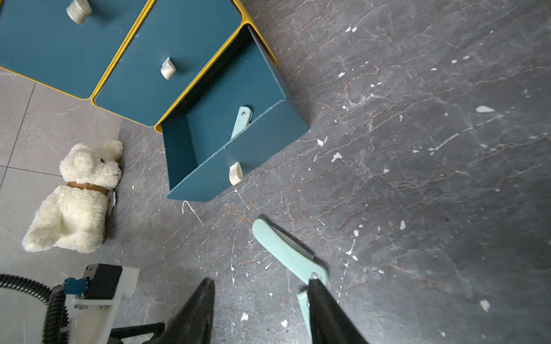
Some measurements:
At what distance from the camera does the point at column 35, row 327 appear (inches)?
16.0in
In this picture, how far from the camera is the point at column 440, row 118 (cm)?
17.8cm
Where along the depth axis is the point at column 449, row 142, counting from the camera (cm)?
17.1cm
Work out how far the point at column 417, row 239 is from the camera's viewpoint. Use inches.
6.6in
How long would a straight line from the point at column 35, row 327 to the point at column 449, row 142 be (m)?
0.799m
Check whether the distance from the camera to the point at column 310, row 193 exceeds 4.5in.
yes
